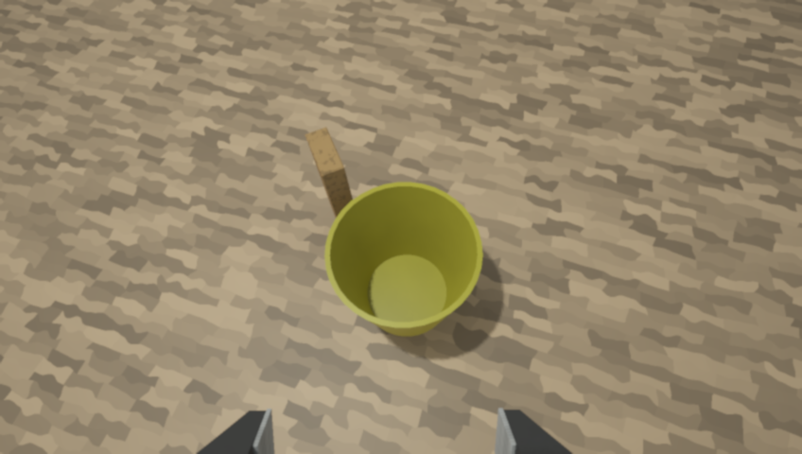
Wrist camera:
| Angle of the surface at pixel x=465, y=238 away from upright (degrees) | 10 |
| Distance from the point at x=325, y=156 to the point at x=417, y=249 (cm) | 10 |
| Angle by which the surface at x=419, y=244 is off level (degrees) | 80 |
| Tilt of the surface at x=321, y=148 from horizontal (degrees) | 0 |
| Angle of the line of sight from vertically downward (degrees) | 26 |
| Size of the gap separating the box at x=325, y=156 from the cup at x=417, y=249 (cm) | 1 |
